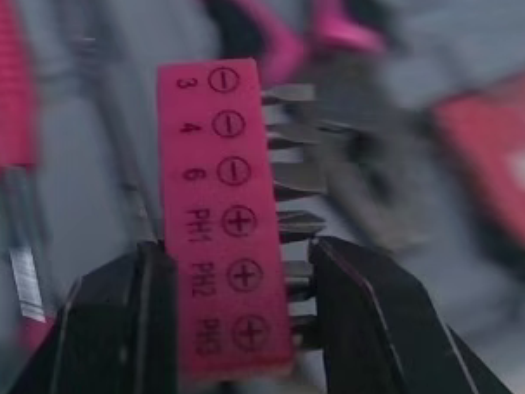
### Teleop here, how wide is the pink bit holder at (219, 210) so I can set the jaws in centimetres? Just the number.
1.6

### In this picture, how far from the camera is the pink bit holder at (219, 210) in centimetres? Just the number.
9.9

